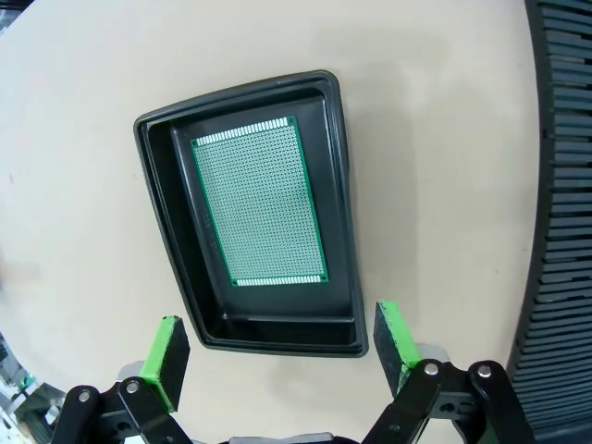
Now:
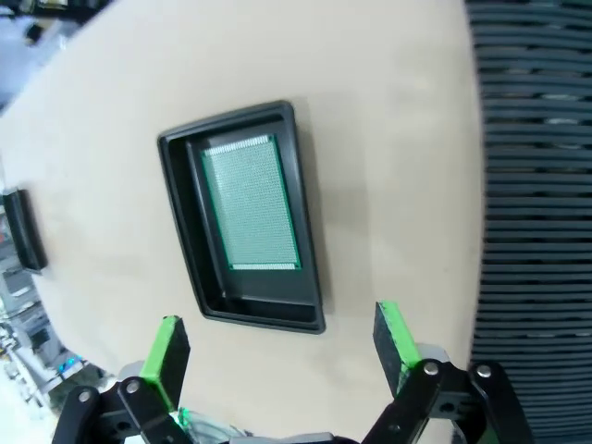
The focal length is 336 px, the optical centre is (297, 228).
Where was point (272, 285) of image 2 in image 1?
[289, 301]
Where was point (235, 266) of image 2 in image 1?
[240, 282]
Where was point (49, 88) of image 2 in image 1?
out of view
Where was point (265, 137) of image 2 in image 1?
[284, 119]
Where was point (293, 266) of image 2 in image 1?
[319, 279]
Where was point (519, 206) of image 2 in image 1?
[580, 202]
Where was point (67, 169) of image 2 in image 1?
[13, 171]
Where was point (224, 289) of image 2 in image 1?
[225, 310]
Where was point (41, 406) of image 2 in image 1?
[9, 427]
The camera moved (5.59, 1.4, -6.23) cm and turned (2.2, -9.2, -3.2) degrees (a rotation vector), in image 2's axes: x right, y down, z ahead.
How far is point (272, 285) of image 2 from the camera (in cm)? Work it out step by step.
Same point in image 1: (289, 301)
Lens distortion: small
Without the rotation = (289, 301) rotated by (-2.2, 9.2, 3.2) degrees = (339, 316)
Parallax in x = 339 − 272 = 67 px
Pixels from centre = 339 − 297 = 42 px
Depth = (focal length × move right − pixels from centre × move ahead) / parallax = (336 × 5.59 − 42 × (-6.23)) / 67 = (1878.24 − (-261.66)) / 67 = 2139.9 / 67 = 31.9 cm
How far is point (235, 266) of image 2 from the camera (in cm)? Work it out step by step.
Same point in image 1: (240, 282)
Lens distortion: small
Without the rotation = (240, 282) rotated by (-2.2, 9.2, 3.2) degrees = (291, 293)
Parallax in x = 291 − 235 = 56 px
Pixels from centre = 291 − 297 = -6 px
Depth = (focal length × move right − pixels from centre × move ahead) / parallax = (336 × 5.59 − (-6) × (-6.23)) / 56 = (1878.24 − 37.38) / 56 = 1840.86 / 56 = 32.9 cm
